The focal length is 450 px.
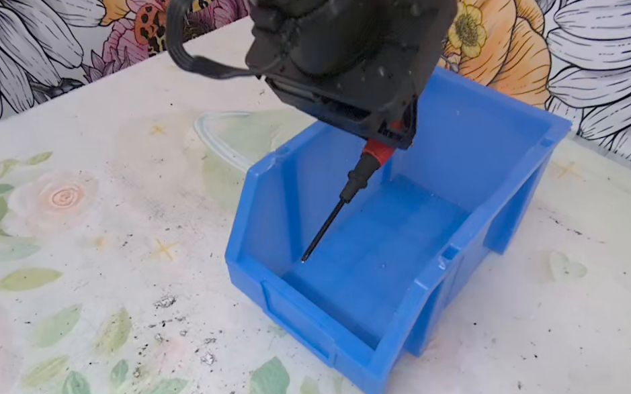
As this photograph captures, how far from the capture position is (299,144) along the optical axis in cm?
34.6

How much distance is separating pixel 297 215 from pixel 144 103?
324 millimetres

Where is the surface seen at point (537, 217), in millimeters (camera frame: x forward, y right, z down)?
(449, 222, 23)

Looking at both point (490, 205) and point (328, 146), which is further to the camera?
point (328, 146)

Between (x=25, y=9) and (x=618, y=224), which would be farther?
(x=25, y=9)

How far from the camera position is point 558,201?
0.465 metres

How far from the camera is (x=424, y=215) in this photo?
0.450 m

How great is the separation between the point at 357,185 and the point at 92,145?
0.367m

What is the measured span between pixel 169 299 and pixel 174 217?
0.097 metres

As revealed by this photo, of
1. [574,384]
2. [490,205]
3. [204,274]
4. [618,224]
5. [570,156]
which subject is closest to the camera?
[490,205]

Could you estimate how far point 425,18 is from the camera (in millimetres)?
230

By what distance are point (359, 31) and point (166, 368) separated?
10.44 inches

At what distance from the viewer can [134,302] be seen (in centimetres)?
38.5

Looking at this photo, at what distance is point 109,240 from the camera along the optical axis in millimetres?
438

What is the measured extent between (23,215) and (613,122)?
649mm

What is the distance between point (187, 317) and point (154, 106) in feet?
1.040

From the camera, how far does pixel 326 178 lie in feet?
1.289

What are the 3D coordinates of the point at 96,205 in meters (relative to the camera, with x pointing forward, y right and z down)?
(0.473, -0.224, 0.012)

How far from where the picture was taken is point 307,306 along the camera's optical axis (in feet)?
1.023

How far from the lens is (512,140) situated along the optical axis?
1.276 ft

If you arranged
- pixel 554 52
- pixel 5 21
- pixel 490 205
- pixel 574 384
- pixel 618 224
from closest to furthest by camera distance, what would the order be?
pixel 490 205 → pixel 574 384 → pixel 618 224 → pixel 554 52 → pixel 5 21

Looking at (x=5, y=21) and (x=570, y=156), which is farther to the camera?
(x=5, y=21)

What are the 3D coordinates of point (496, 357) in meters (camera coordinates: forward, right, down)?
(0.340, 0.145, 0.120)
